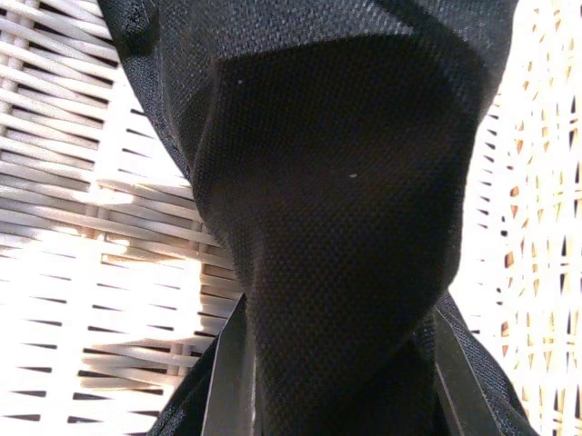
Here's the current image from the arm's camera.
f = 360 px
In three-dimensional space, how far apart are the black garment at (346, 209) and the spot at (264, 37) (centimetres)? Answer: approx. 4 cm
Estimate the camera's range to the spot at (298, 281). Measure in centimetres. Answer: approx. 7 cm
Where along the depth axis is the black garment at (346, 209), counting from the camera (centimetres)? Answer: approx. 7 cm
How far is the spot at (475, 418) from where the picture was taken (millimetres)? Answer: approx. 83 mm
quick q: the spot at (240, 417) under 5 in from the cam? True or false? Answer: true
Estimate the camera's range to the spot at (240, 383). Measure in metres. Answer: approx. 0.09 m
